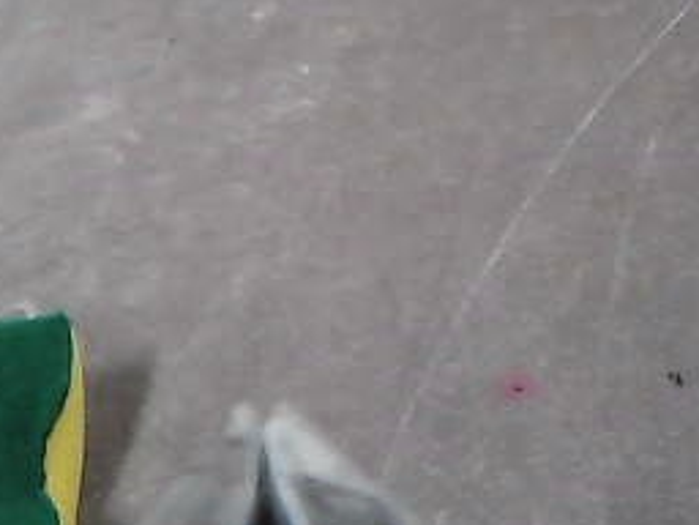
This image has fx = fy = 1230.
Q1. How much is the distance from the surface at (132, 176) to the surface at (157, 277)?
[A] 10.9 centimetres [B] 17.8 centimetres [C] 6.7 centimetres [D] 28.9 centimetres
A1. [C]

Q2. dist the surface at (430, 209) to the surface at (187, 291)?
[A] 14.5 centimetres [B] 26.5 centimetres [C] 7.9 centimetres
A2. [C]

Q3. Identify the one closer to the camera: the surface at (225, 200) or the surface at (77, 53).
[A] the surface at (225, 200) [B] the surface at (77, 53)
A3. [A]

Q4. Checking: how far is the surface at (12, 288) from my camera right now?
[A] 85.9 centimetres [B] 39.6 centimetres [C] 18.3 centimetres [D] 186.1 centimetres
A4. [B]

Q5. Find the depth of the surface at (132, 176).
[A] 26.7 centimetres [B] 43.7 centimetres
A5. [B]

Q6. For this image, determine the depth of the surface at (430, 209).
[A] 38.1 centimetres [B] 60.6 centimetres
A6. [A]

Q7. Work out how far the surface at (77, 53) is from the surface at (12, 288).
[A] 17.2 centimetres [B] 3.7 centimetres [C] 8.0 centimetres
A7. [A]

